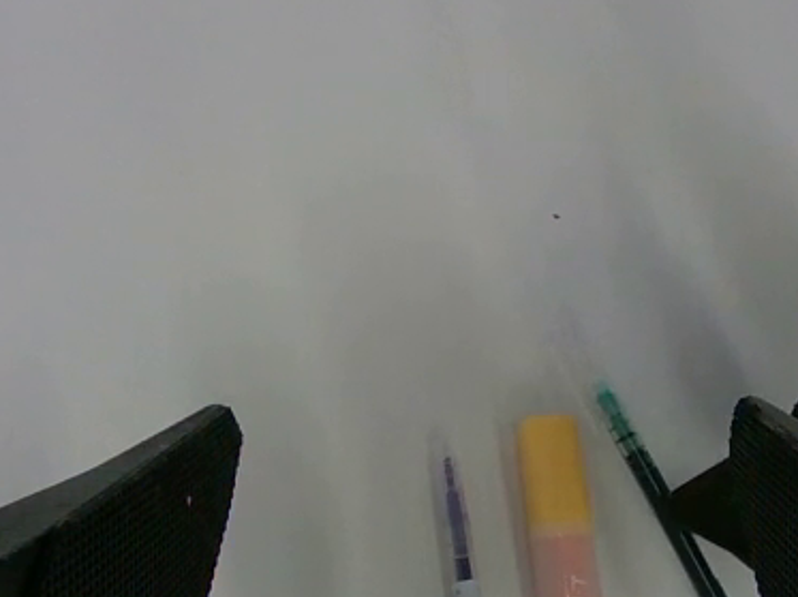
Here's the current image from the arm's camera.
How far apart sideways are the gripper tips and the pen located at (649, 478), and in what direction? Tell me briefly.
=> Estimate: 2.6 in to the right.
how far to the cap located at (548, 439) from the fingertips
Tell me briefly.
=> 6.7 in away.
Along the line the hand is pointing, how far ahead of the fingertips does the pen located at (649, 478) lie? Tell me briefly.
=> 3.2 in.
